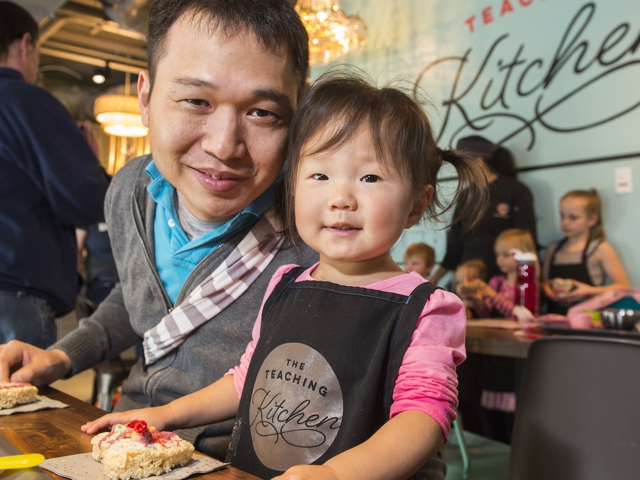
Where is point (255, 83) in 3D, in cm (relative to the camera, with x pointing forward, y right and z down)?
(102, -11, -26)

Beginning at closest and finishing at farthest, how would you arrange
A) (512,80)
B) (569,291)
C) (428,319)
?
(428,319) → (569,291) → (512,80)

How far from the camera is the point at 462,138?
184 inches

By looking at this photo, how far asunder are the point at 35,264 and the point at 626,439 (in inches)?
75.6

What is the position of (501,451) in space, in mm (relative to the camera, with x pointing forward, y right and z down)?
(2401, 713, 829)

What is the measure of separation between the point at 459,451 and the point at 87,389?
2.14 metres

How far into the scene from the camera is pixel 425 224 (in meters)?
1.22

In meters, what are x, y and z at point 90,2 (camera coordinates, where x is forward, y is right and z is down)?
(7.62, -2.81, -2.91)

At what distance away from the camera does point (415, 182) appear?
1.01 m

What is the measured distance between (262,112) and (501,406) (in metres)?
3.23

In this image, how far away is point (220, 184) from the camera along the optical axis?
108 cm

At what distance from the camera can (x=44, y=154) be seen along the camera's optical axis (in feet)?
7.14

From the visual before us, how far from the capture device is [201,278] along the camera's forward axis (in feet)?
3.94

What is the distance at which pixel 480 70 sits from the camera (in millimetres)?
4638

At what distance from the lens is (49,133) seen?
2.20 meters

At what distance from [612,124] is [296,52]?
133 inches

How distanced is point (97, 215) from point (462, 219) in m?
1.48

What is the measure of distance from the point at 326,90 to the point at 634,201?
3.36m

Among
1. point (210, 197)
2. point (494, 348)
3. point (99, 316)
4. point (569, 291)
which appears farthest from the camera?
point (569, 291)

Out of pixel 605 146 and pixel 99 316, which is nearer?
pixel 99 316

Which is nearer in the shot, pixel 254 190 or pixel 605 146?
pixel 254 190

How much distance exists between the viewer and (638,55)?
12.3ft

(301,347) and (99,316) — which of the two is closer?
(301,347)
